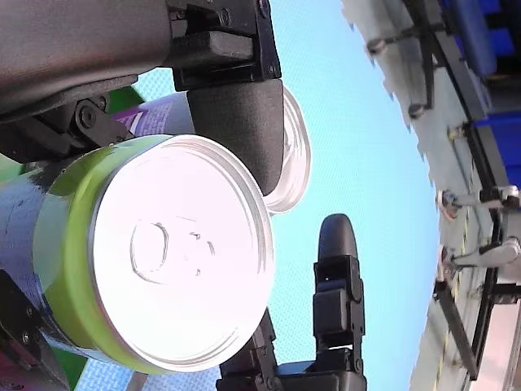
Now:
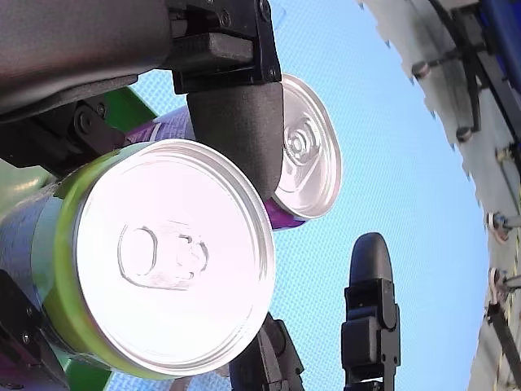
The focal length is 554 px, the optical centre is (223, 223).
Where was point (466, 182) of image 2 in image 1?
[421, 163]
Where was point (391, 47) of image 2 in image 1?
[355, 30]
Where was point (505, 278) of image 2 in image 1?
[453, 256]
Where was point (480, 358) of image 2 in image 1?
[426, 335]
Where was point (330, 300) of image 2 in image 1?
[283, 276]
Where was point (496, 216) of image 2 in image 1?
[445, 193]
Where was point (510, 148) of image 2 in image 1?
[463, 127]
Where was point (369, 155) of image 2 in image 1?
[325, 136]
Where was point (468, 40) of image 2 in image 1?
[427, 19]
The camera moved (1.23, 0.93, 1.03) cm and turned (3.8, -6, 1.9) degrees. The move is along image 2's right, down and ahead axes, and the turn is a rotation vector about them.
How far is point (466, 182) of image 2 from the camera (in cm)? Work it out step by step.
Same point in image 1: (421, 163)
Lens distortion: too large to triangulate
Depth ~ 66.0 cm
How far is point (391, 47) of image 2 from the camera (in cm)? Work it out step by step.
Same point in image 1: (355, 30)
Lens distortion: too large to triangulate
Depth ~ 56.4 cm
